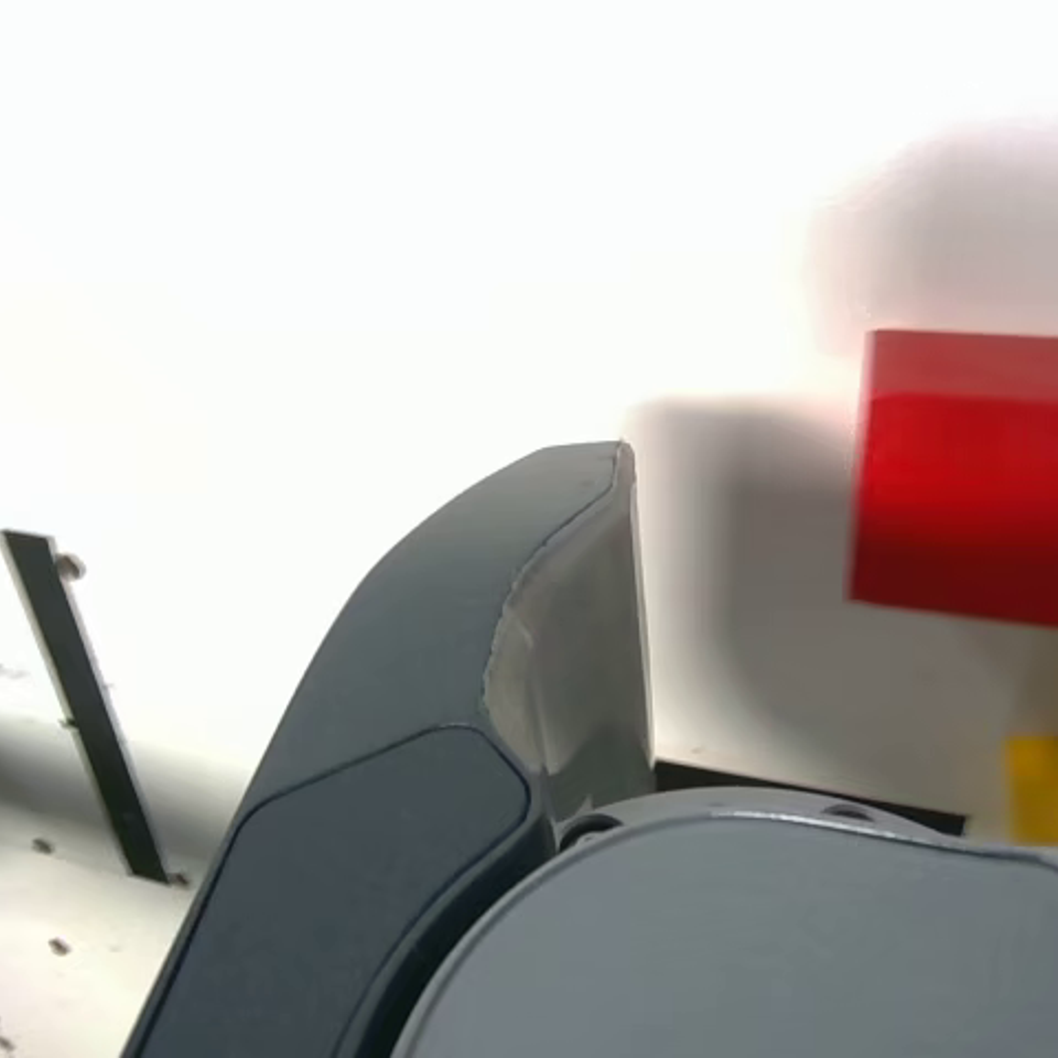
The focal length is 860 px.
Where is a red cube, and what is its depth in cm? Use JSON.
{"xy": [995, 435], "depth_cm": 13.4}
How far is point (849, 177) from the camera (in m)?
0.158
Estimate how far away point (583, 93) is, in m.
0.163
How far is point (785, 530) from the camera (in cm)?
19.3
